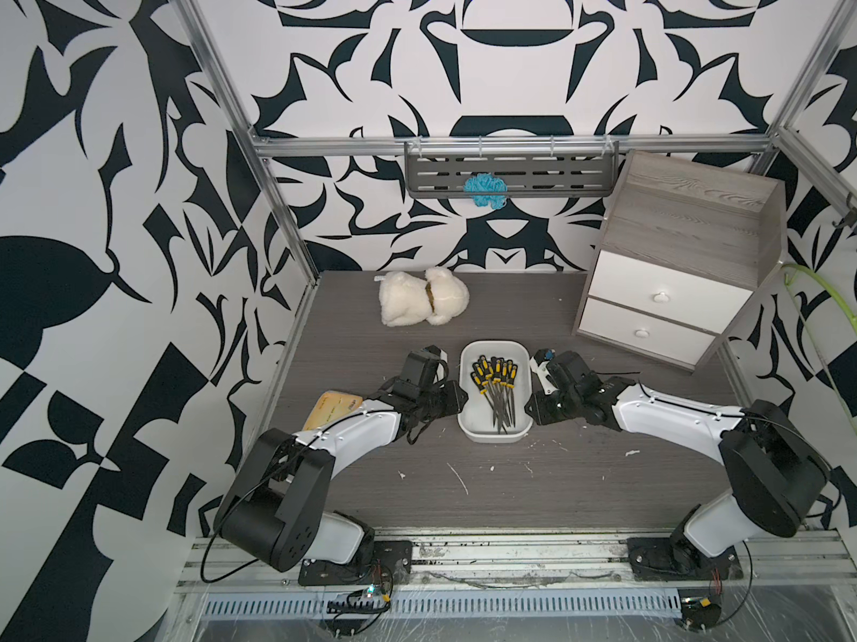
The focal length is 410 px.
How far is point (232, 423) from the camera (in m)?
0.899
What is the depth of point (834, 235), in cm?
79.5
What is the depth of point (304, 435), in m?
0.492
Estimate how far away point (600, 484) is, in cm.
85.2
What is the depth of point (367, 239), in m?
1.173
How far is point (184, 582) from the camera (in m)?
0.737
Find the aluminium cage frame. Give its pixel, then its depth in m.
(393, 575), 0.730 m
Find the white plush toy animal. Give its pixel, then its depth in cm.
(405, 299), 101.0 cm
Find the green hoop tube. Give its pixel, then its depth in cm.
(791, 266), 87.3 cm
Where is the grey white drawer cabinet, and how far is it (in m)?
(683, 246), 0.844 m
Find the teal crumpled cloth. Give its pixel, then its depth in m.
(480, 182), 0.923 m
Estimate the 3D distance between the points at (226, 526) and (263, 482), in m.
0.054
